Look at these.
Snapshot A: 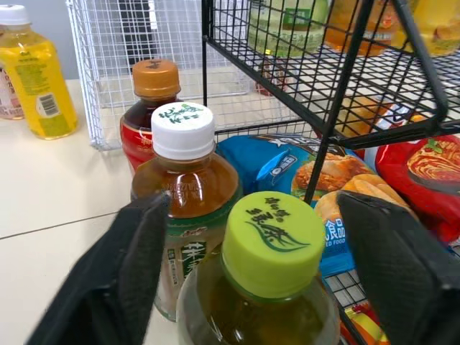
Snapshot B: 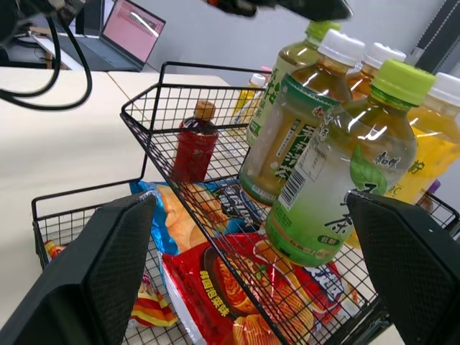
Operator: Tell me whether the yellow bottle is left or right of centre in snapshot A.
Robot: Left.
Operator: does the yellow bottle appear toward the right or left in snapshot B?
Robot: Right.
